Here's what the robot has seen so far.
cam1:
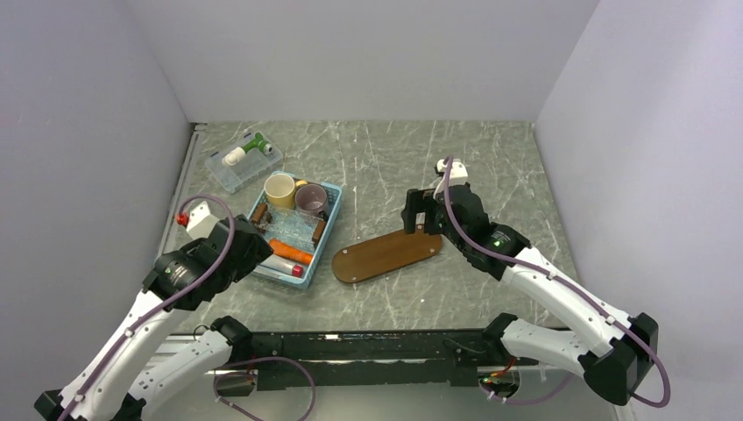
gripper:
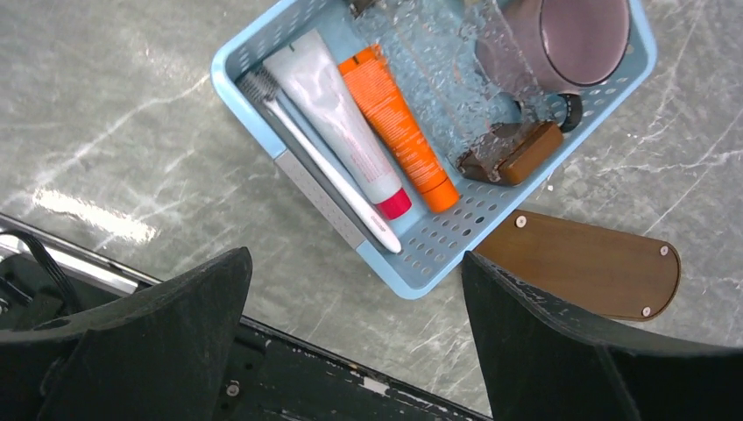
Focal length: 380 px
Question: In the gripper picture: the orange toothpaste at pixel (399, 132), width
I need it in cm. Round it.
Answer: 3

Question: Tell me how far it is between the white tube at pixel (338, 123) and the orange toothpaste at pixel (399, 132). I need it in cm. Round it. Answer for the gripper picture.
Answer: 5

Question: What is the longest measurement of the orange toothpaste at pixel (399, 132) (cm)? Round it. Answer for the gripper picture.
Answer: 15

